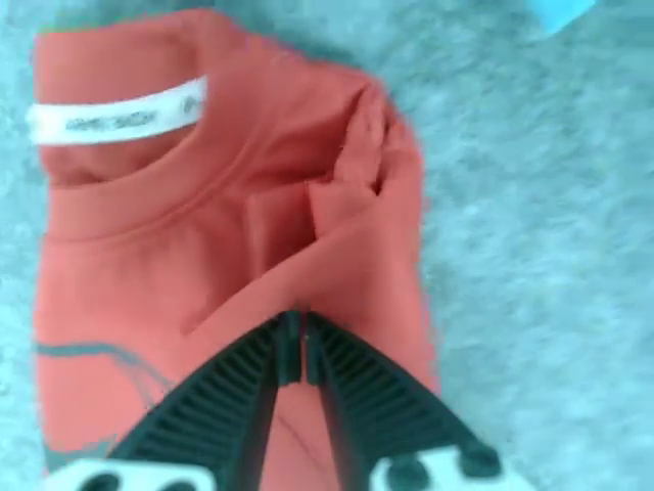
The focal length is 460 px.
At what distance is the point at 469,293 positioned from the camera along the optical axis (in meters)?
0.146

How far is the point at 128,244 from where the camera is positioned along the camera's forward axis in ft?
0.420

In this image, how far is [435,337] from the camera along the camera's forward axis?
15.1cm

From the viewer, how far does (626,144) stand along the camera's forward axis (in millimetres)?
131

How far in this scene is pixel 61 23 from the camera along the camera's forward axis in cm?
14.1

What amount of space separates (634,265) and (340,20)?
113mm

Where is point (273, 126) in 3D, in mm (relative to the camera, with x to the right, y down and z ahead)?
(-13, -30, 114)

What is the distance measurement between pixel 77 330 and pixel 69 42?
0.082 meters

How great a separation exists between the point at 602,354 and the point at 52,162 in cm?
17.6

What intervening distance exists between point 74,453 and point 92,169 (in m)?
0.094

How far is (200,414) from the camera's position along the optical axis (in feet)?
0.293

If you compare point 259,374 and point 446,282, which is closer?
point 259,374

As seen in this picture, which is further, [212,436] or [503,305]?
[503,305]

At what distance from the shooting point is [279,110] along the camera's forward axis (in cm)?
11.3

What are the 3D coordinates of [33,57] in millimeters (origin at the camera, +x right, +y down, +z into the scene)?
(-92, -59, 145)

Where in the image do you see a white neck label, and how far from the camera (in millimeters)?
[118, 114], 124 millimeters

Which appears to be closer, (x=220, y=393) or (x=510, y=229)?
(x=220, y=393)

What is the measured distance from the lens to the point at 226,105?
0.360 ft
